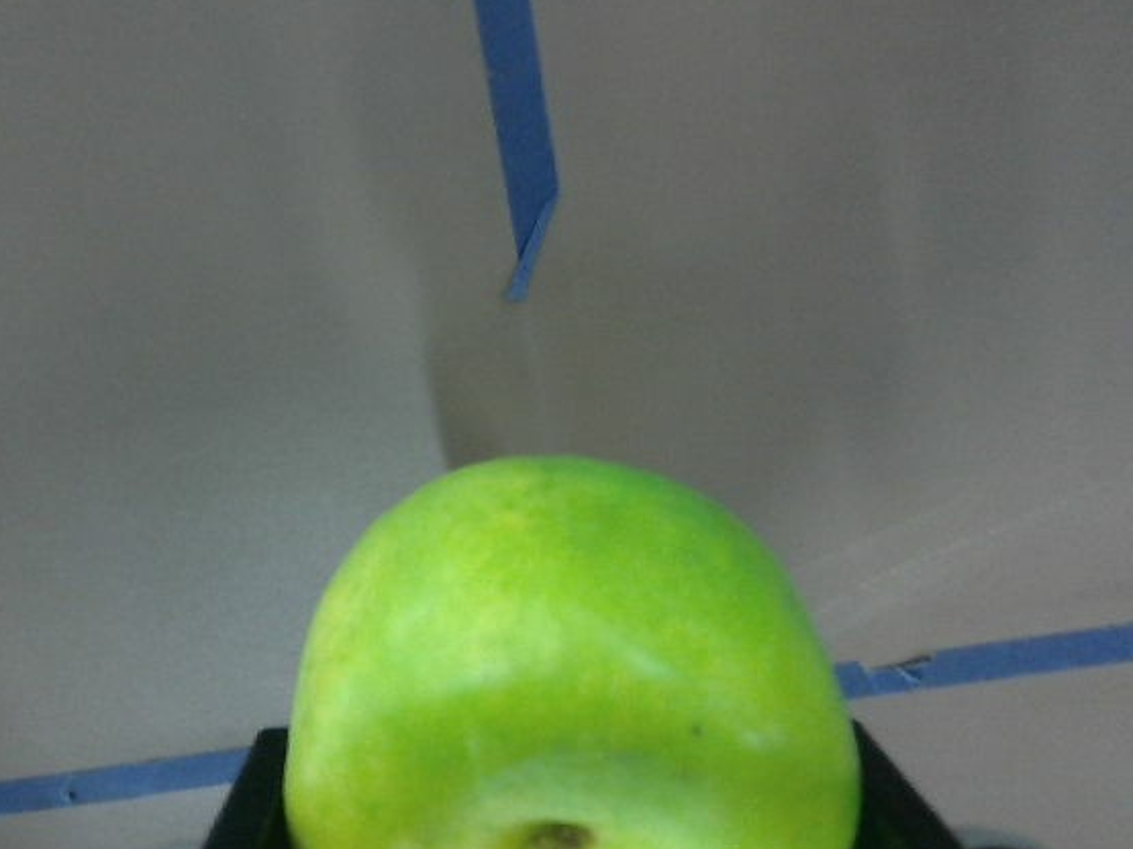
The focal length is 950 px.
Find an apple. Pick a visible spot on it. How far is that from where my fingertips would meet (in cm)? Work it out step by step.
Where the fingertips would meet: at (553, 758), depth ≈ 16.0 cm
Apple: at (568, 696), depth ≈ 12.0 cm
Ahead = object depth − fingertip depth = 12.0 − 16.0 = -4.0 cm
Right of the fingertips ≈ -0.1 cm
Down from the fingertips ≈ -2.2 cm
Distance = √(ahead² + right² + down²) = √((-4.0)² + (-0.1)² + (-2.2)²) = 4.6 cm
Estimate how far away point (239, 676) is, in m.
0.22
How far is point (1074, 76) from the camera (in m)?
0.17
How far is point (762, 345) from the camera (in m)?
0.19
